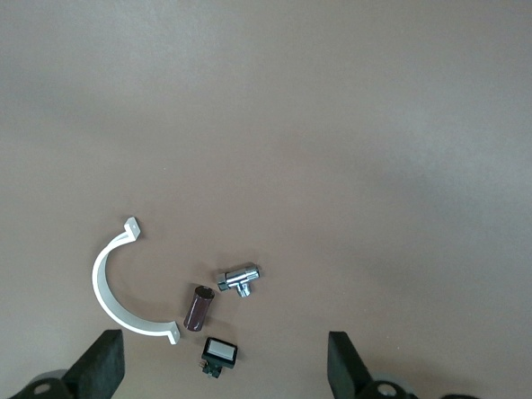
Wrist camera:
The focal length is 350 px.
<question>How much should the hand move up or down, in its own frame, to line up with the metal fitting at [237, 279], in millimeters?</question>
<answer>Down by 47 millimeters.</answer>
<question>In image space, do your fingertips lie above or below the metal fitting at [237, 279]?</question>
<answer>Below.</answer>
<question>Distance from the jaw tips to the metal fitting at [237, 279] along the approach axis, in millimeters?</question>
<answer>About 312 millimeters.</answer>
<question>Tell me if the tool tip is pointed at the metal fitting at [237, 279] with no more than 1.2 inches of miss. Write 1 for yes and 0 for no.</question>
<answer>0</answer>
